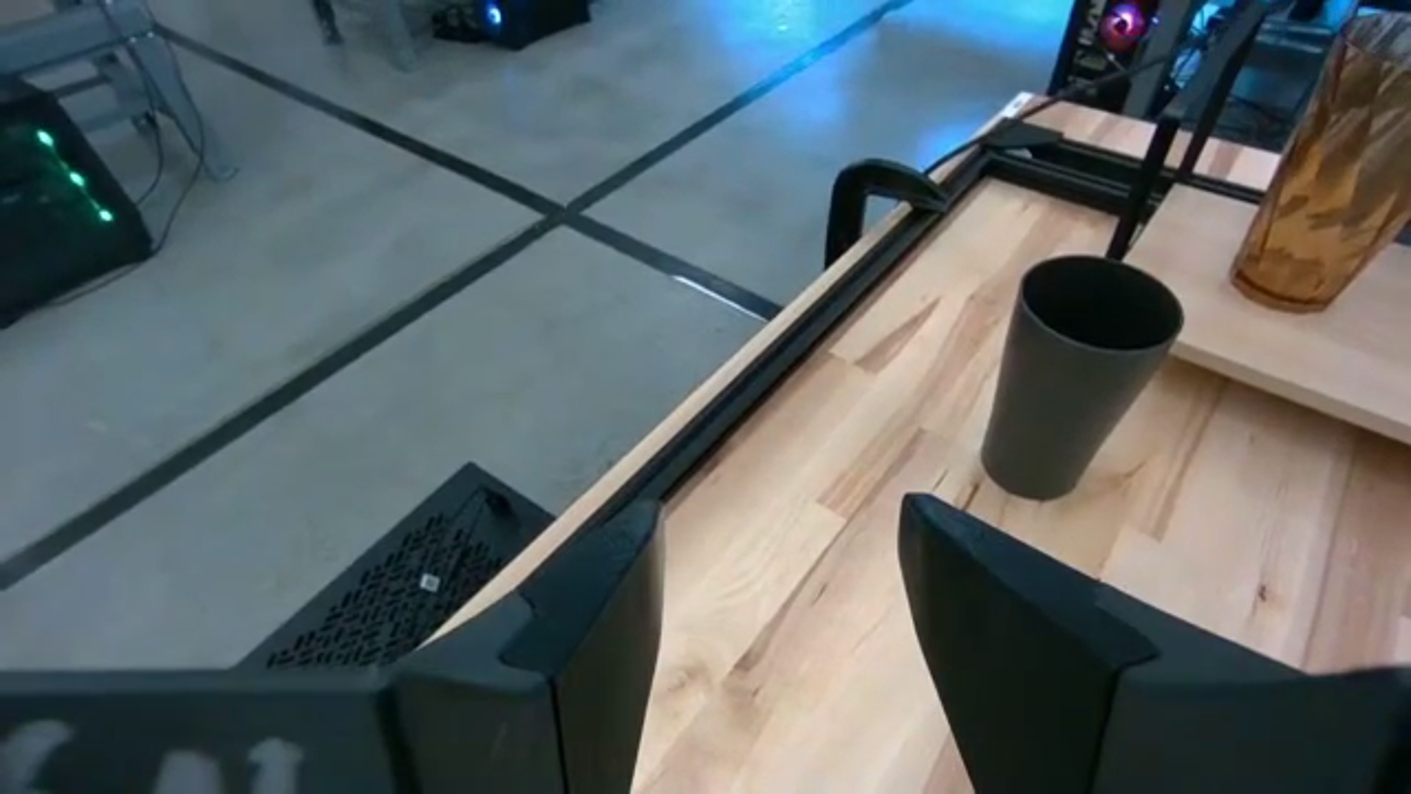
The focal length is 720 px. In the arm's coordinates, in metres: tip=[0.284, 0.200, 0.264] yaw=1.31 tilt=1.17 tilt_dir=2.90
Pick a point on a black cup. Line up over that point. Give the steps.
Black cup: pixel (1094, 323)
Where the gripper would land: below the picture
Error right in the picture ≈ 0.200 m
Error up in the picture ≈ 0.259 m
Picture right, in the arm's axes = (cos(yaw), sin(yaw)) = (cos(1.31), sin(1.31)) = (0.258, 0.966)
Picture up, in the arm's axes = (-sin(yaw), cos(yaw)) = (-0.966, 0.258)
Move = error right × picture right + error up × picture up = 0.200 × (0.258, 0.966) + 0.259 × (-0.966, 0.258) = (-0.199, 0.260) m
Target = tip + move = (0.284, 0.200) + (-0.199, 0.260) = (0.085, 0.460) m
Length of the move = √((-0.199)² + 0.260²) = 0.327 m
Lined up before the move (within 0.02 m)? 0.327 ≥ 0.02, so no
